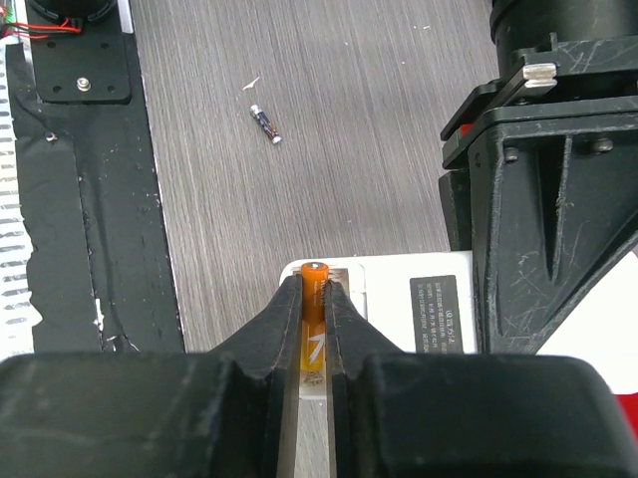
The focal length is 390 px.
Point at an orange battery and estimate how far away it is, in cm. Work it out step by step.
Location: (313, 271)
Opposite edges: (315, 262), (315, 370)
Apparent size = 370 − 262 = 108 px
Physical size ≈ 3.8 cm
Depth = focal length × physical size / apparent size = 390 × 3.8 / 108 = 13.7 cm
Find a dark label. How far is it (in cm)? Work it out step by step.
Location: (435, 301)
Opposite edges: (414, 317), (458, 313)
Apparent size = √((458 − 414)² + (317 − 313)²) = 44 px
Physical size ≈ 1.7 cm
Depth = focal length × physical size / apparent size = 390 × 1.7 / 44 = 15.1 cm
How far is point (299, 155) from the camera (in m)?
0.390
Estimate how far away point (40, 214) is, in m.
0.305
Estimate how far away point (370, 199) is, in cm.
40.9
